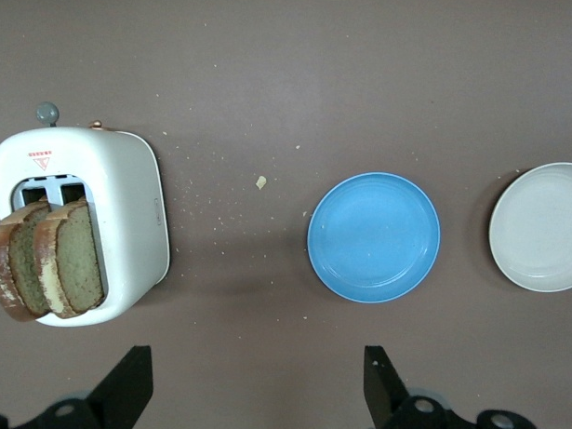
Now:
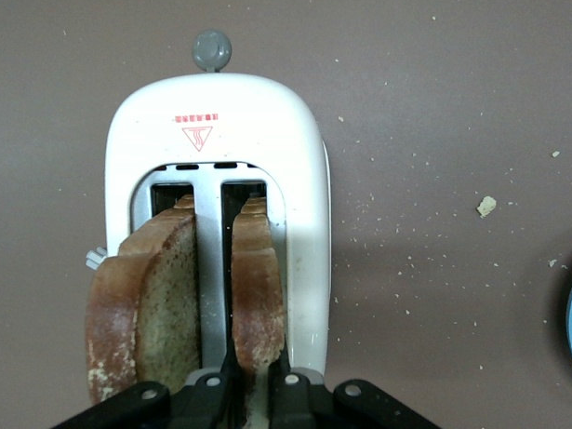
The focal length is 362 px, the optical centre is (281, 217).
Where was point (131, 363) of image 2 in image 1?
[8, 268]
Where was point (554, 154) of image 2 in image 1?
[297, 147]
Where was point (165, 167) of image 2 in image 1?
[27, 179]
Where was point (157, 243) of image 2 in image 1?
[20, 218]
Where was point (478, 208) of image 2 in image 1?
[256, 184]
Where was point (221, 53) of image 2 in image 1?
[53, 115]
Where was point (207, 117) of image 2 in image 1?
[46, 153]
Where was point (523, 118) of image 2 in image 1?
[276, 126]
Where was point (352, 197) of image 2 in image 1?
[179, 183]
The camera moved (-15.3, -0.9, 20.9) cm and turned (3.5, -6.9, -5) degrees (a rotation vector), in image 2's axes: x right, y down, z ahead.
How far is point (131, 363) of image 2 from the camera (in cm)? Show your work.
In image 1: (8, 268)
Lens distortion: small
Without the rotation = (8, 268) rotated by (-3.5, 6.9, 5) degrees = (65, 265)
Shift in y = 265 - 363 = -98 px
Pixels from centre = 265 - 217 = 48 px
Depth = (focal length · move down - pixels from centre · move ahead) / shift = (362 · (-0.9) - 48 · 20.9) / (-98) = (-325.8 - 1003.2) / (-98) = -1329 / (-98) = 13.6 cm
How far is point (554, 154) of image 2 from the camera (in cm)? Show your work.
In image 1: (297, 147)
Lens distortion: small
Without the rotation = (297, 147) rotated by (-3.5, 6.9, 5) degrees = (346, 172)
Shift in x = 346 - 554 = -208 px
Pixels from centre = 346 - 281 = 65 px
Depth = (focal length · move right - pixels from centre · move ahead) / shift = (362 · (-15.3) - 65 · 20.9) / (-208) = (-5538.6 - 1358.5) / (-208) = -6897.1 / (-208) = 33.2 cm
